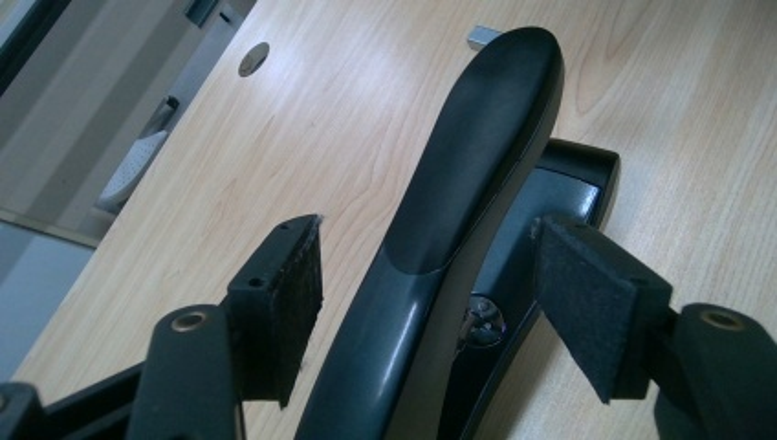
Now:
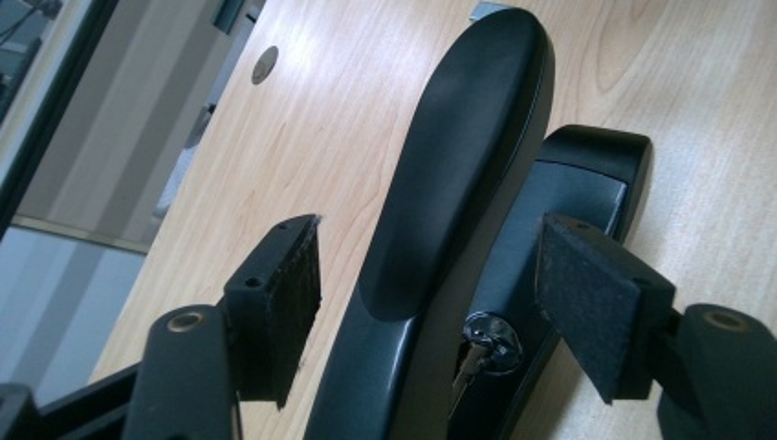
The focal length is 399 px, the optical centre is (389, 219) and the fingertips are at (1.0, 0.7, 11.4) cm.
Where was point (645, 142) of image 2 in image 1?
[615, 157]
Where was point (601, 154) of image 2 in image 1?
[580, 163]
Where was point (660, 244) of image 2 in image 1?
[624, 241]
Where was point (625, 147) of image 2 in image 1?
[600, 159]
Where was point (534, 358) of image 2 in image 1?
[514, 333]
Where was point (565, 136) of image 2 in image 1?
[550, 147]
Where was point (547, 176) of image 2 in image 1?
[533, 179]
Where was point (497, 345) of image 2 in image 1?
[483, 322]
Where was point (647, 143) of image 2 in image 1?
[617, 158]
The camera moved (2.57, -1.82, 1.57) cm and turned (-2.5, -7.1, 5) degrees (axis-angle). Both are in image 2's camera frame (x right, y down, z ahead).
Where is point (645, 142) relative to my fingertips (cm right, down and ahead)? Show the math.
In image 1: (615, 157)
Lens distortion: small
Corrected for the turn = (615, 157) rotated by (2.5, 7.1, -5) degrees = (680, 109)
Shift in x = 680 - 645 = 35 px
Pixels from centre = 680 - 389 = 291 px
Depth = (focal length * move right - pixels from centre * move ahead) / shift = (399 * 2.57 - 291 * 1.57) / 35 = (1025.43 - 456.87) / 35 = 568.56 / 35 = 16.2 cm
Right of the camera = (x - centre x) * depth / focal length = (645 - 389) * 16.2 / 399 = 10.4 cm
Down from the camera = (y - centre y) * depth / focal length = (142 - 219) * 16.2 / 399 = -3.1 cm
From the fingertips = (right, down, depth) - fingertips = (10.4, -3.1, 16.2) - (1.0, 0.7, 11.4) = (9.4, -3.8, 4.8) cm
Would closing now pinch that exact spot? no
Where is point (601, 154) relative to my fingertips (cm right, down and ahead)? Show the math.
In image 1: (580, 163)
Lens distortion: small
Corrected for the turn = (580, 163) rotated by (2.5, 7.1, -5) degrees = (640, 120)
Shift in x = 640 - 601 = 39 px
Pixels from centre = 640 - 389 = 251 px
Depth = (focal length * move right - pixels from centre * move ahead) / shift = (399 * 2.57 - 251 * 1.57) / 39 = (1025.43 - 394.07) / 39 = 631.36 / 39 = 16.2 cm
Right of the camera = (x - centre x) * depth / focal length = (601 - 389) * 16.2 / 399 = 8.6 cm
Down from the camera = (y - centre y) * depth / focal length = (154 - 219) * 16.2 / 399 = -2.6 cm
From the fingertips = (right, down, depth) - fingertips = (8.6, -2.6, 16.2) - (1.0, 0.7, 11.4) = (7.6, -3.3, 4.8) cm
Would closing now pinch that exact spot? no
